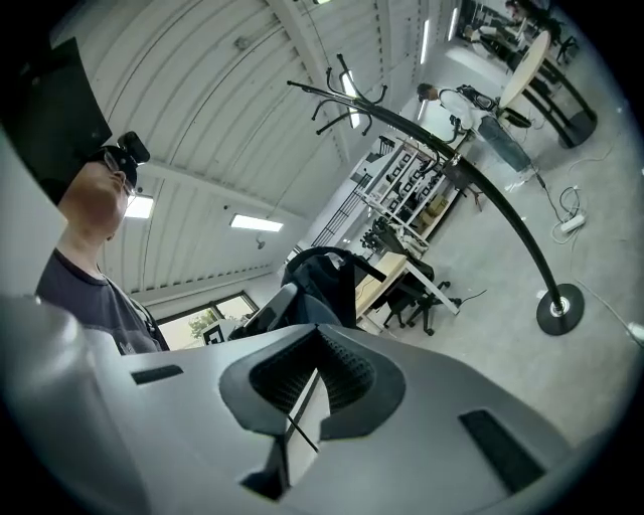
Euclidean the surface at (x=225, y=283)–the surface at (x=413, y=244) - 3.85 m
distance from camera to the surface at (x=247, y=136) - 1.39 m
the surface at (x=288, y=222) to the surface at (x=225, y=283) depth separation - 0.74 m
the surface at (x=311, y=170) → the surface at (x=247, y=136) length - 1.58 m
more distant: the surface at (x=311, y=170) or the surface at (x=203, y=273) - the surface at (x=311, y=170)
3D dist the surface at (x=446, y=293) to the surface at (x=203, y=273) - 3.55 m
